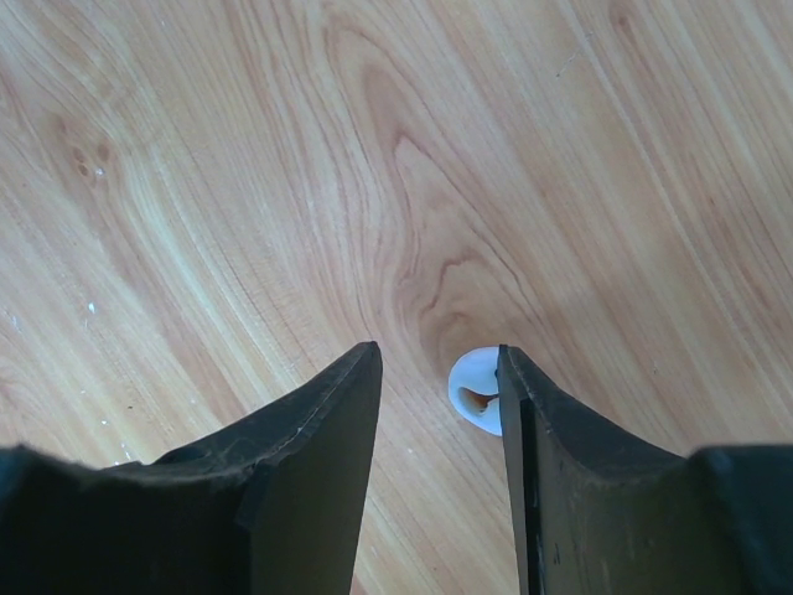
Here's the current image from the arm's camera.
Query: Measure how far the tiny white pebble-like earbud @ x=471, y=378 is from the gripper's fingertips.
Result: It measures 2 cm.
